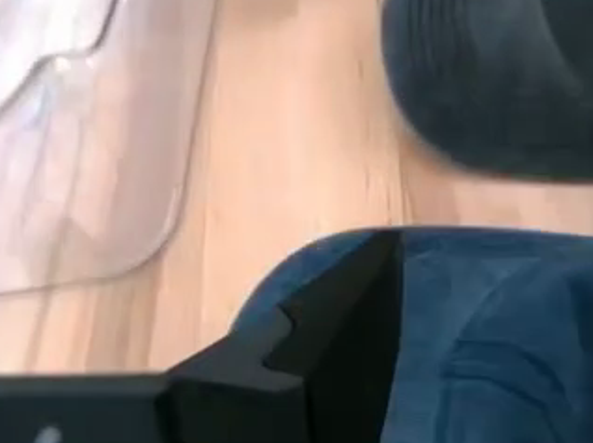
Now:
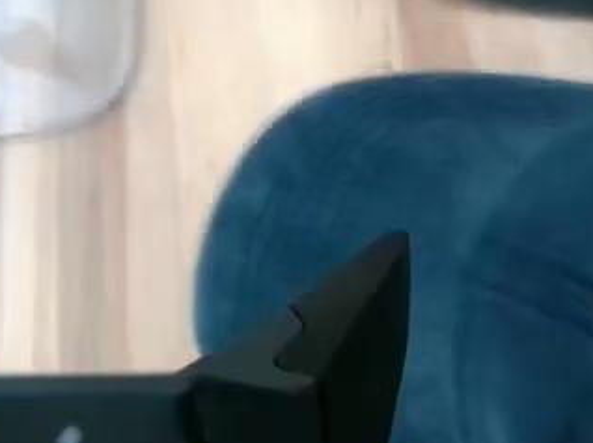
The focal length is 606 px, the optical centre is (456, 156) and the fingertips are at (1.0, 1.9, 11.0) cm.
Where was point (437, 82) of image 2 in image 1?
[428, 229]
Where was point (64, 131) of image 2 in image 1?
[104, 281]
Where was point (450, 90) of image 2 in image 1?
[440, 234]
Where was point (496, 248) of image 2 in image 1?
[473, 345]
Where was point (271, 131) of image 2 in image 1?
[284, 264]
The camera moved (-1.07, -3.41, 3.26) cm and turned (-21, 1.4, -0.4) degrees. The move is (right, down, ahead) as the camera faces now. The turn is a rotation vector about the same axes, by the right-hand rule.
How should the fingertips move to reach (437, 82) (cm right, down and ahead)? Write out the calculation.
Same point in image 1: (428, 229)
Lens distortion: small
Corrected for the turn = (428, 229) rotated by (21, -1.4, 0.4) degrees = (412, 3)
Parallax in y = 3 − 82 = -79 px
Pixels from centre = 3 − 156 = -153 px
Depth = (focal length × move down − pixels from centre × move ahead) / parallax = (606 × (-3.41) − (-153) × 3.26) / (-79) = (-2066.46 − (-498.78)) / (-79) = -1567.68 / (-79) = 19.8 cm
Right of the camera = (x − centre x) × depth / focal length = (437 − 456) × 19.8 / 606 = -0.6 cm
Down from the camera = (y − centre y) × depth / focal length = (82 − 156) × 19.8 / 606 = -2.4 cm
Offset = (right, down, depth) − fingertips = (-0.6, -2.4, 19.8) − (1.0, 1.9, 11.0) = (-1.6, -4.3, 8.8) cm
Would the fingertips close on that exact spot? no
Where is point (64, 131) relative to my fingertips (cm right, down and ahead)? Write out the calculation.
Same point in image 1: (104, 281)
Lens distortion: small
Corrected for the turn = (104, 281) rotated by (21, -1.4, 0.4) degrees = (86, 54)
Parallax in y = 54 − 131 = -77 px
Pixels from centre = 54 − 156 = -102 px
Depth = (focal length × move down − pixels from centre × move ahead) / parallax = (606 × (-3.41) − (-102) × 3.26) / (-77) = (-2066.46 − (-332.52)) / (-77) = -1733.94 / (-77) = 22.5 cm
Right of the camera ≈ -14.7 cm
Down from the camera ≈ -1.0 cm
Offset = (right, down, depth) − fingertips = (-14.7, -1.0, 22.5) − (1.0, 1.9, 11.0) = (-15.7, -2.9, 11.5) cm
Would the fingertips close on that exact spot? no
